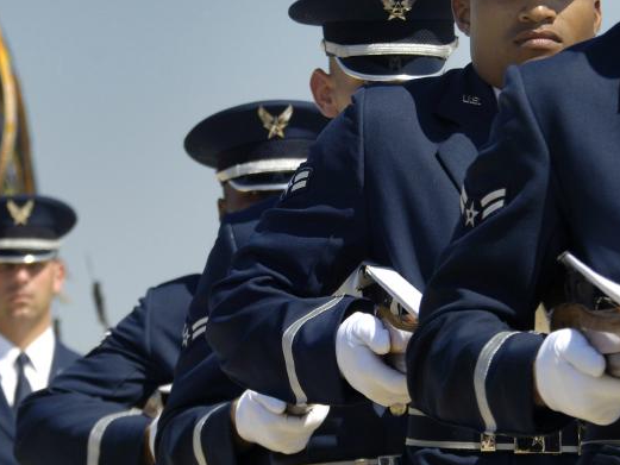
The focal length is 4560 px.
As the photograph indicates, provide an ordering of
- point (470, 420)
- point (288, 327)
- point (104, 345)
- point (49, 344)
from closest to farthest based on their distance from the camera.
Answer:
1. point (470, 420)
2. point (288, 327)
3. point (104, 345)
4. point (49, 344)

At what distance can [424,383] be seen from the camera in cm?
736

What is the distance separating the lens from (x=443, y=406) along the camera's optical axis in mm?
7197

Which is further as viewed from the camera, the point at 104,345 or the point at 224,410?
the point at 104,345

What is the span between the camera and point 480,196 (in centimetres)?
732

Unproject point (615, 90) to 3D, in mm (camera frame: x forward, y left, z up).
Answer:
(7227, -484, 224)

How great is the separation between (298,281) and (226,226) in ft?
7.77

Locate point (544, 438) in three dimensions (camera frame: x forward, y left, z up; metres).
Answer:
(8.08, -0.41, -0.36)

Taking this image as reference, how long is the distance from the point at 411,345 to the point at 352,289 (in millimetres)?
1340

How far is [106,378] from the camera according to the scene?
1341 centimetres

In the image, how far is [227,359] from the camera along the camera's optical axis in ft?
29.8

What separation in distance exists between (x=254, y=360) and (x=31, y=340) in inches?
324

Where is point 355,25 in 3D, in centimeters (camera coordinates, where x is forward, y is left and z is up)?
(1110, -11, 50)

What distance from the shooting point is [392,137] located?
29.3 feet

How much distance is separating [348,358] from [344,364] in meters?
0.03

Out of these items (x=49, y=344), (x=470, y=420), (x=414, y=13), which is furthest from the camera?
(x=49, y=344)

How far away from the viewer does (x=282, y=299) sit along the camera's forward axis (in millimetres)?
8847

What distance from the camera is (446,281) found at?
24.1 ft

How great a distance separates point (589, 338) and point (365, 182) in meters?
2.37

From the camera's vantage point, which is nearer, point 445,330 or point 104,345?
point 445,330

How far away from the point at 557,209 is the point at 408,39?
3.94 meters

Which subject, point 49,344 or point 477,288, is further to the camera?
point 49,344

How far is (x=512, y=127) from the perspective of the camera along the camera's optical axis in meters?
7.28
